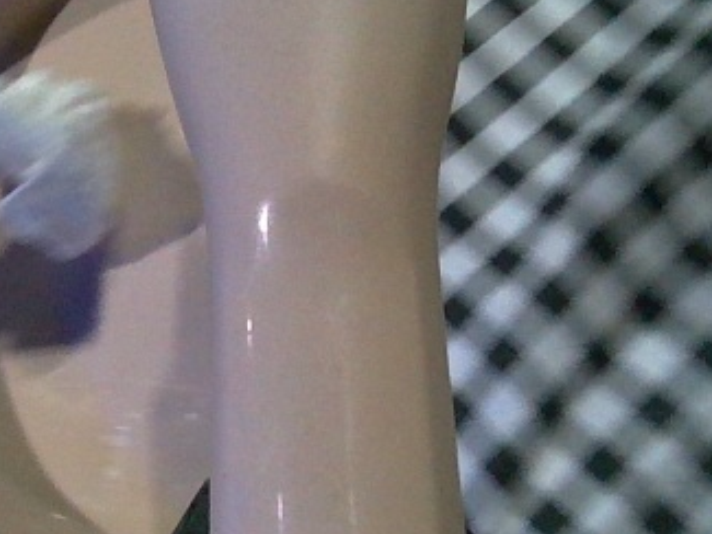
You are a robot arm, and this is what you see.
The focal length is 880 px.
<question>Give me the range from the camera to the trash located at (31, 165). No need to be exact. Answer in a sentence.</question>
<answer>The photo places the trash located at (31, 165) at a depth of 0.21 m.</answer>
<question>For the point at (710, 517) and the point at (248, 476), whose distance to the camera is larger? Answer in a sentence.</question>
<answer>Of the point at (710, 517) and the point at (248, 476), the more remote from the camera is the point at (710, 517).</answer>
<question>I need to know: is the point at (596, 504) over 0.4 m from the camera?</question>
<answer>No</answer>
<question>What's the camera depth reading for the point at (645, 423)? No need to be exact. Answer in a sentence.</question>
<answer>The estimated depth of the point at (645, 423) from the camera is 0.22 m.</answer>
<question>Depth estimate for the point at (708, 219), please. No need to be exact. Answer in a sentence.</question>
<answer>The point at (708, 219) lies at roughly 0.23 m from the camera.</answer>
